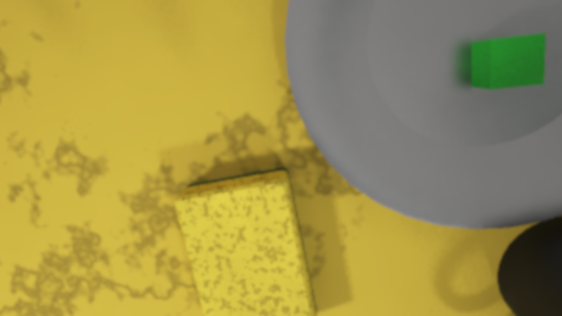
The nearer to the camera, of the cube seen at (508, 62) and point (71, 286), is the cube seen at (508, 62).
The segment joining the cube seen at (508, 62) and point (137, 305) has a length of 0.285 m.
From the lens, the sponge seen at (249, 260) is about 0.255 m away.
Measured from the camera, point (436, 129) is 0.259 m away.
